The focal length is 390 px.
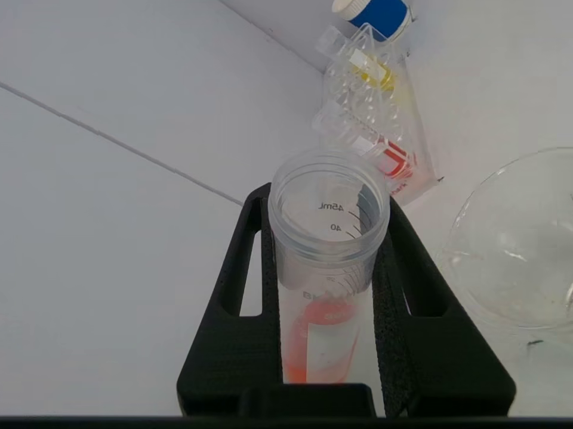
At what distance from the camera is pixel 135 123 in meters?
0.410

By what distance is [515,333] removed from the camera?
0.839 feet

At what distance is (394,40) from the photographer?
54.1 centimetres

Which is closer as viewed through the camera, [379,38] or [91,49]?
[91,49]

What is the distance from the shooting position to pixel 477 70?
0.384 metres

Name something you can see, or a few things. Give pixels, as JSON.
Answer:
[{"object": "clear test tube", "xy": [325, 263]}]

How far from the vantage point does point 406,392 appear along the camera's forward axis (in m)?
0.068

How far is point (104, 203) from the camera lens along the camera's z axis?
1.136ft

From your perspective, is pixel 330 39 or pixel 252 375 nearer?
pixel 252 375

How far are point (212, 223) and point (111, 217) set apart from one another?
102 mm

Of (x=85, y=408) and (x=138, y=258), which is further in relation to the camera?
(x=138, y=258)

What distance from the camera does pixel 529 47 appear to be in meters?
0.341

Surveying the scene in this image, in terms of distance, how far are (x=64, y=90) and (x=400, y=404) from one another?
41.8 cm

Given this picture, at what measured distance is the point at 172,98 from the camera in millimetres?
461

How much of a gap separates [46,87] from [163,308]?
0.793ft

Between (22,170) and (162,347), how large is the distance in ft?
0.615

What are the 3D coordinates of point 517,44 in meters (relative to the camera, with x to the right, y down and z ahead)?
(0.215, -0.158, 0.354)

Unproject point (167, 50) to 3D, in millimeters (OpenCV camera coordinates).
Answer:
(-154, -213, 494)
